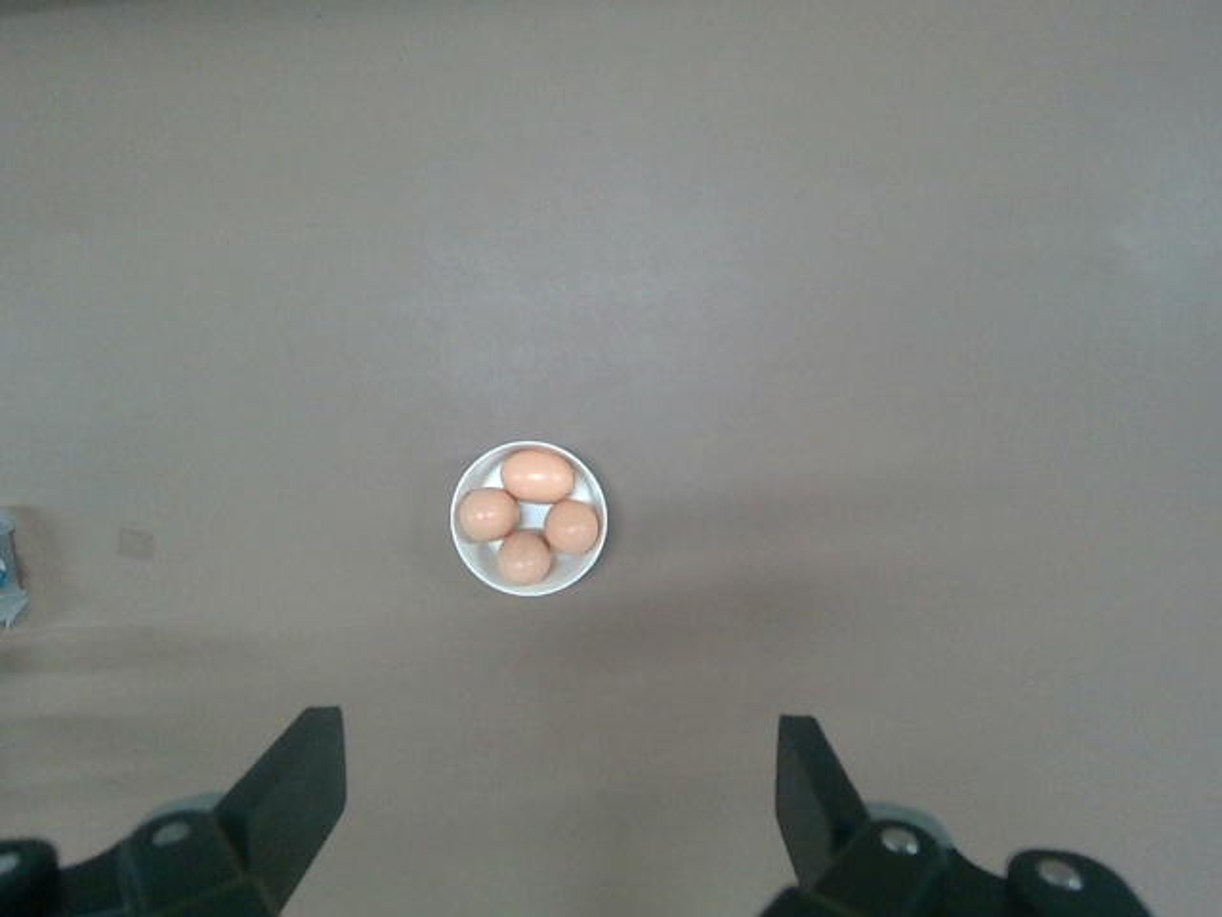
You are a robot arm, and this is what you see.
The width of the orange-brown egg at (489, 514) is 1.8 inches.
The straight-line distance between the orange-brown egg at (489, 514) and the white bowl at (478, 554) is 1.5 inches.
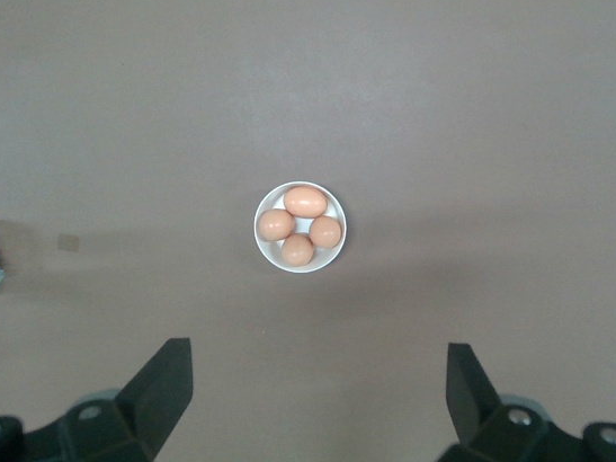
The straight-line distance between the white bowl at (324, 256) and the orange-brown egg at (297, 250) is 1.5 inches.
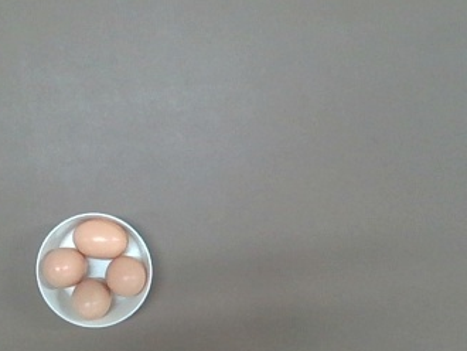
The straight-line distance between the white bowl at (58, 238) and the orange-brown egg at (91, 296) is 2.9 inches.
